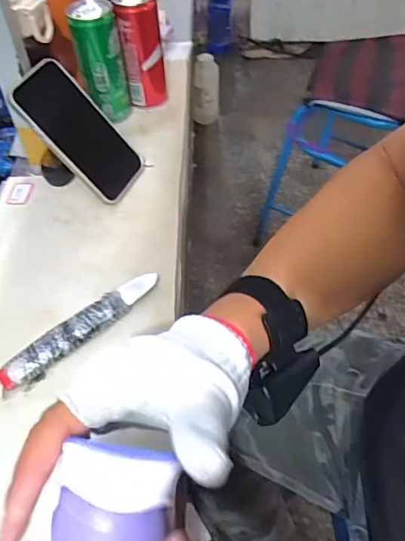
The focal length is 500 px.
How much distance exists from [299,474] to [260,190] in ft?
3.605

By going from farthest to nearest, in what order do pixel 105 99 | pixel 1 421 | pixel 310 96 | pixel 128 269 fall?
pixel 310 96, pixel 105 99, pixel 128 269, pixel 1 421

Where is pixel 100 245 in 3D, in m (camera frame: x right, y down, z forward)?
(-0.110, -0.030, 0.524)

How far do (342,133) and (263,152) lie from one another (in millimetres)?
280

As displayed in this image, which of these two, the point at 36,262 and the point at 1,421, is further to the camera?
the point at 36,262

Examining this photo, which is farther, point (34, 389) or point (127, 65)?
point (127, 65)

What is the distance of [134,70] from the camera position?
2.016ft

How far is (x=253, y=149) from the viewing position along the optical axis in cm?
165.8

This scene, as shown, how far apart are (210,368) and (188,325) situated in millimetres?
47

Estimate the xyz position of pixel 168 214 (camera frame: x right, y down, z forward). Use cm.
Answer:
(-3.9, -6.4, 54.7)

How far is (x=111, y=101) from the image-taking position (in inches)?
24.41

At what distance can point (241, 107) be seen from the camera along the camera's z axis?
69.34 inches

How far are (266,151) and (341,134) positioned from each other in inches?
10.54

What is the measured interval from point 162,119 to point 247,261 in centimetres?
81.7

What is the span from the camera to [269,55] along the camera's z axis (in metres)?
1.971

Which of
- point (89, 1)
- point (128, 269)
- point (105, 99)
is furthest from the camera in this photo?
point (105, 99)

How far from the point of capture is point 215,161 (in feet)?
5.326

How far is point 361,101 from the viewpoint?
1025 millimetres

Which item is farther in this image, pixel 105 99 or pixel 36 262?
pixel 105 99

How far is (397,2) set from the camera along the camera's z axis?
69.18 inches

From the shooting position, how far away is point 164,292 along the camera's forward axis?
486mm

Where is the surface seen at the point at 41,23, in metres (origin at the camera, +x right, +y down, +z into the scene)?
(-0.174, -0.268, 0.509)

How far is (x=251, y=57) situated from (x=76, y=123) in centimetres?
164.2
